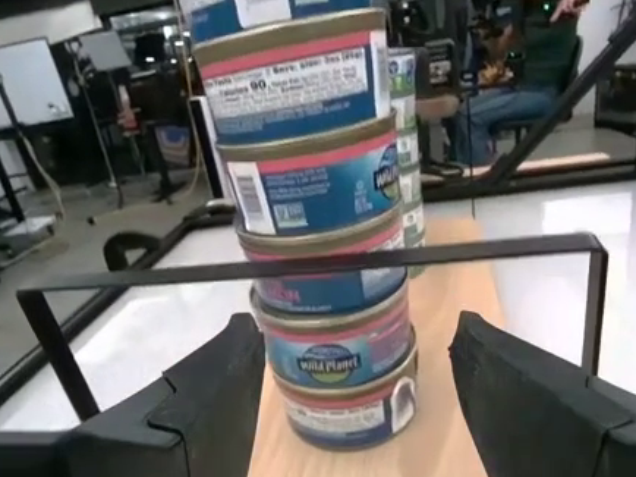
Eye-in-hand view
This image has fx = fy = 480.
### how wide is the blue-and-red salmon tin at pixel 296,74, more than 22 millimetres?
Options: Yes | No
Yes

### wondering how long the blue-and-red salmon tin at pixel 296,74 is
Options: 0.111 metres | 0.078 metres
0.078 metres

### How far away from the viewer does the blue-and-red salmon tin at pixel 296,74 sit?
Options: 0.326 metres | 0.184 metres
0.184 metres

